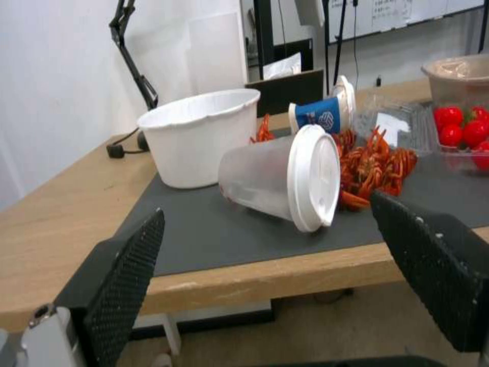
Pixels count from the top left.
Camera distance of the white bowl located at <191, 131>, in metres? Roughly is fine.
0.37 m from the camera.
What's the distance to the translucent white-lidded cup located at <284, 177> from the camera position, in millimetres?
Roughly 251 mm.
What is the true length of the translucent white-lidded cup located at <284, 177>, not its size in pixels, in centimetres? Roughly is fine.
I'd guess 13 cm.
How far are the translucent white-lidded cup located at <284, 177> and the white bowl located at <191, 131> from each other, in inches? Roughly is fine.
Estimated: 7 in.
